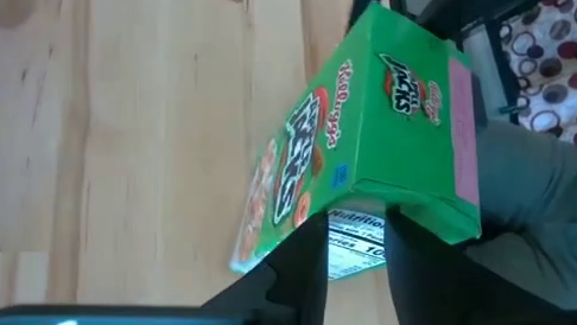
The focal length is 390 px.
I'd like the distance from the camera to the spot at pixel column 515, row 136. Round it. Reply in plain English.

It's roughly 72 centimeters from the lens.

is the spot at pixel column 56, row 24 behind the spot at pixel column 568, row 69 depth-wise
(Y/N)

N

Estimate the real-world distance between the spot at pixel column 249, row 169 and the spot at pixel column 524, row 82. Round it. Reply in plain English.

211 centimeters or so.

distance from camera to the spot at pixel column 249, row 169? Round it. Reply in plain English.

It's about 22 centimeters away.

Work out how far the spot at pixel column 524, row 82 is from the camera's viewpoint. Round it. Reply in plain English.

About 188 centimeters from the camera.

